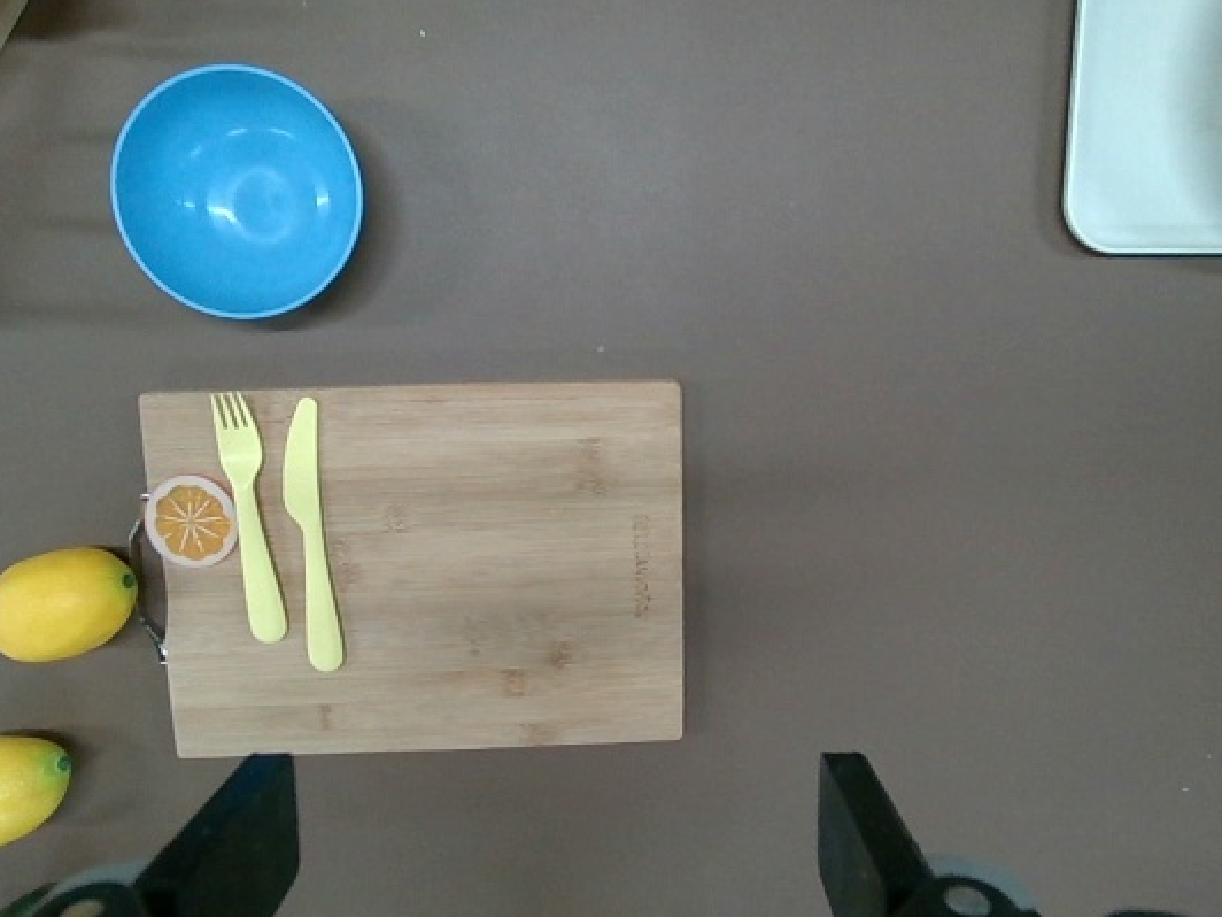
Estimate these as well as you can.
Q: Could a parallel gripper set to 5 inches close around the orange at (187, 513)?
A: Yes
Q: Tell me the distance from the viewpoint to the orange at (187, 513). In inches, please. Roughly is fine.
A: 21
